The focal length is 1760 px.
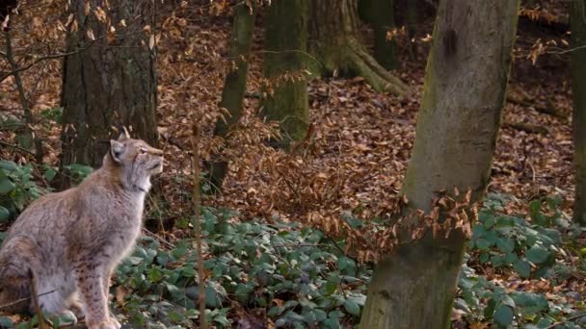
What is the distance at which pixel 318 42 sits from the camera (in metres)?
35.4

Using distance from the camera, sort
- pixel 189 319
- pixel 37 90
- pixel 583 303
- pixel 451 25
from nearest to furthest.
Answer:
pixel 451 25 < pixel 189 319 < pixel 583 303 < pixel 37 90

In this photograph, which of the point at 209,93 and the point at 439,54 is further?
the point at 209,93

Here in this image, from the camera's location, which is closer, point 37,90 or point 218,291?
point 218,291

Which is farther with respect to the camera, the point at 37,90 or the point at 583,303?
the point at 37,90

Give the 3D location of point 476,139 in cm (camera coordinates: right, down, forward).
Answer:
(118, -16, 1128)

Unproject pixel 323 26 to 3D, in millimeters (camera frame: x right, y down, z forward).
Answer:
(613, -2793, 35500)

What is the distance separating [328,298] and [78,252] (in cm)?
263

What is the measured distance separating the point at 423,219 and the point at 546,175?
1789cm

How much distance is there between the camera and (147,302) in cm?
1328

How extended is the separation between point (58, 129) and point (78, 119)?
3483 millimetres

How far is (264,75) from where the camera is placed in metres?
29.5

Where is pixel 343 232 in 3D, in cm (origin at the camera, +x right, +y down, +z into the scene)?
(39, 53, 1361)

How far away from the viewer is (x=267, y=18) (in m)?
29.7

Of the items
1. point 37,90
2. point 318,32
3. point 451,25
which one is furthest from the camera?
point 318,32

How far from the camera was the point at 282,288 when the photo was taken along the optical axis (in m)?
14.5

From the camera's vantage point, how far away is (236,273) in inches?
570

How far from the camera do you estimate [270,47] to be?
29391mm

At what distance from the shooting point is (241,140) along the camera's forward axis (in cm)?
1856

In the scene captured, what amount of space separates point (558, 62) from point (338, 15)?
331 inches

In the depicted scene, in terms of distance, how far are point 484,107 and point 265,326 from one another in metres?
3.42

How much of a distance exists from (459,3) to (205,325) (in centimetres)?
668

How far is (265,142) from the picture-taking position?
2414cm
